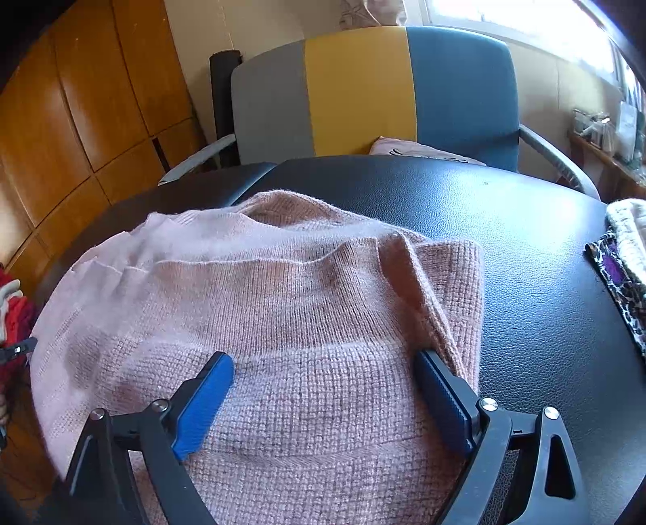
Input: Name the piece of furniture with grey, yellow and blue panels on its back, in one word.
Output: Chair
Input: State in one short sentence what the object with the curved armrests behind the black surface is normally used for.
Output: It is used for sitting on.
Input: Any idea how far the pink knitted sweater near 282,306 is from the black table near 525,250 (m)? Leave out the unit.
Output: 0.191
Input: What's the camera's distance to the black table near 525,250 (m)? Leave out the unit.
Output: 0.151
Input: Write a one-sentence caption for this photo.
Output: Two gripper jaws with blue pads reach toward a pink knitted garment lying on a black padded surface.
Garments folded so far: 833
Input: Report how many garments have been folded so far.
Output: 833 garments
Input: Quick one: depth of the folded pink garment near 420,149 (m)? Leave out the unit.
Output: 0.658
